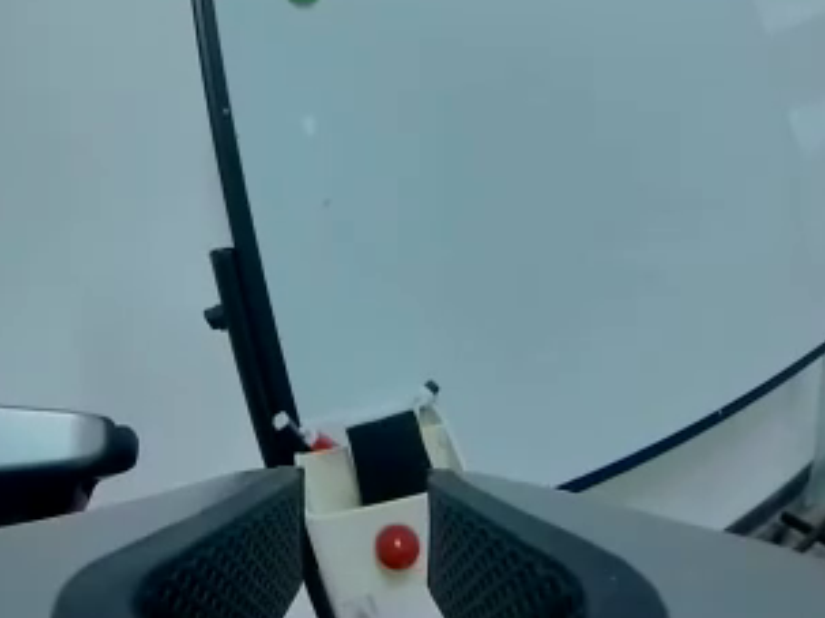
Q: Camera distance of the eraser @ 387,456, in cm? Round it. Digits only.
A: 28
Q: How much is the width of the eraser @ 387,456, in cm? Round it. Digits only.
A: 5
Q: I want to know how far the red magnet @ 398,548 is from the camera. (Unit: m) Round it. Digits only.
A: 0.24
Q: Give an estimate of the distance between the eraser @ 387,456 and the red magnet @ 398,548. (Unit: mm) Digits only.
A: 63
